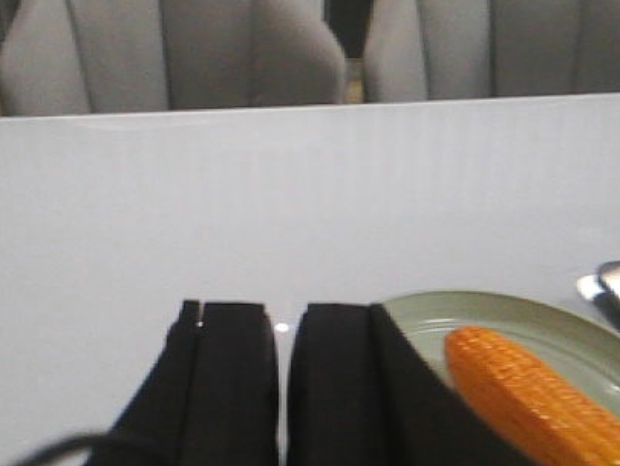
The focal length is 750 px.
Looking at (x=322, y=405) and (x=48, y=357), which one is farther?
(x=48, y=357)

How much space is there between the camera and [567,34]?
1206 mm

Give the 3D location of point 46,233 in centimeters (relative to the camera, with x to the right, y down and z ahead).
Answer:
(-21.7, 0.1, 61.4)

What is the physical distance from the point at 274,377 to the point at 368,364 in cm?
1.3

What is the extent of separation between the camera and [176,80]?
3.758 feet

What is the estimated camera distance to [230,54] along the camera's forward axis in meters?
1.124

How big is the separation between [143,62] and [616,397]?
2.875 feet

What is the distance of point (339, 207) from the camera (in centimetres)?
66.8

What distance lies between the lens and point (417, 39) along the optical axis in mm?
1170

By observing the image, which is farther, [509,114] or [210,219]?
[509,114]

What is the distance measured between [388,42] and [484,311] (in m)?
0.716

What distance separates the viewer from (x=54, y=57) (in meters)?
1.018

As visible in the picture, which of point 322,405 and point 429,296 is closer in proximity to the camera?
point 322,405

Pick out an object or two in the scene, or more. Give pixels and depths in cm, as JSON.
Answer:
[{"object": "corn", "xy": [553, 416], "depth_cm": 36.8}]

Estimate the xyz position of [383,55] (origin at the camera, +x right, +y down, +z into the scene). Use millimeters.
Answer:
(110, -264, 1110)

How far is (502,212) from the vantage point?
0.663 m

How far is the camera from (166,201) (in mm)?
671

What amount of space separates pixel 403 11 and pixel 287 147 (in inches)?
18.37
